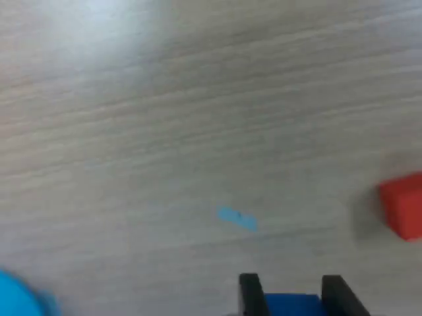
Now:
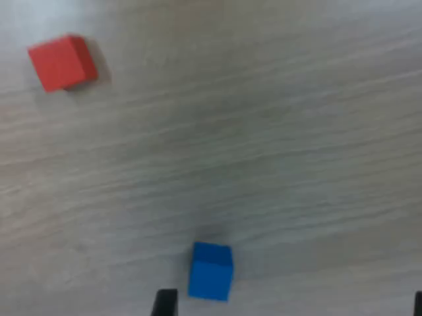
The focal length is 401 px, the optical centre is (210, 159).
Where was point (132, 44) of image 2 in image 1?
out of view
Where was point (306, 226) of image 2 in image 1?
out of view
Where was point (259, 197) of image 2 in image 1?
out of view
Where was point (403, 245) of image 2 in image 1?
out of view
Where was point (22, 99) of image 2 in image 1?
[341, 235]
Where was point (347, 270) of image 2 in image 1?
out of view
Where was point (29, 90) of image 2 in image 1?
[351, 226]
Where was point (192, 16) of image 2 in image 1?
out of view
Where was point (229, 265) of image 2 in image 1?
out of view
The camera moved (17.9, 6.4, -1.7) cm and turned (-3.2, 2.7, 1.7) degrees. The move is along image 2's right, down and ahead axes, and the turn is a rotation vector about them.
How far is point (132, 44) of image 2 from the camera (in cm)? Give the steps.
Same point in image 1: out of view, so can't triangulate
Estimated depth ≈ 24.3 cm
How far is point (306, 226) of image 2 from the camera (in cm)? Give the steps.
Same point in image 1: out of view, so can't triangulate
Estimated depth ≈ 27.2 cm
